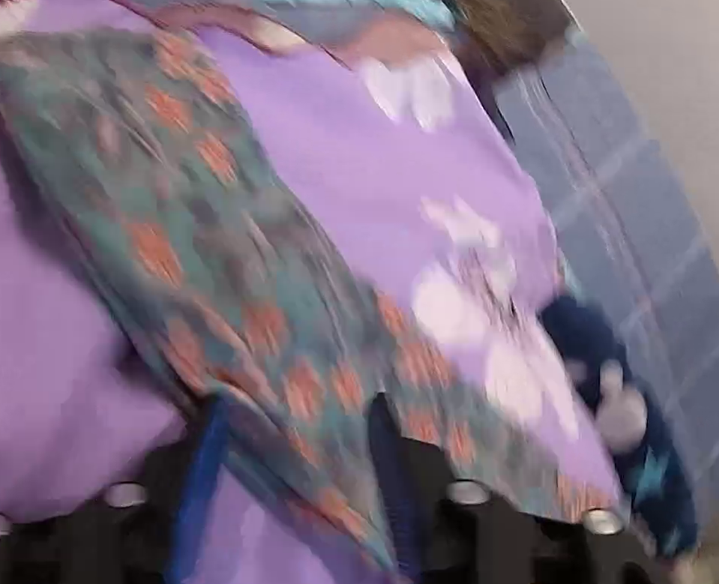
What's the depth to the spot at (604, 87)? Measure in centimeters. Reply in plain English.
In this image, the depth of the spot at (604, 87) is roughly 88.9 centimeters.
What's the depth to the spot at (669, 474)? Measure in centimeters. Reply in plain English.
In this image, the depth of the spot at (669, 474) is roughly 40.1 centimeters.
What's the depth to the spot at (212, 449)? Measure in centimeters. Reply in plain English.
In this image, the depth of the spot at (212, 449) is roughly 9.0 centimeters.
